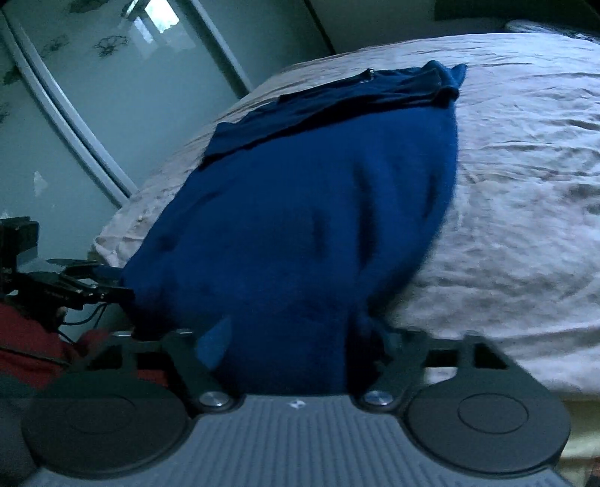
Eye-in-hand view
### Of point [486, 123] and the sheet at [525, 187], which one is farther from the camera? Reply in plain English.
From the camera's viewpoint, the farther of the sheet at [525, 187] and point [486, 123] is point [486, 123].

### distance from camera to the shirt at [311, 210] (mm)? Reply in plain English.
The distance from the camera to the shirt at [311, 210] is 224 millimeters.

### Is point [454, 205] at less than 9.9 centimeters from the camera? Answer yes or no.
no

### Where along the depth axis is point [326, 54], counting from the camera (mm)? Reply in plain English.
Point [326, 54] has a depth from the camera of 1428 millimeters.

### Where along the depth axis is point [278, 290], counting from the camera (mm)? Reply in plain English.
The camera sees point [278, 290] at a depth of 186 millimeters.

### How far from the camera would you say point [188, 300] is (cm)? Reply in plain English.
Looking through the camera, point [188, 300] is about 21.9 centimeters away.

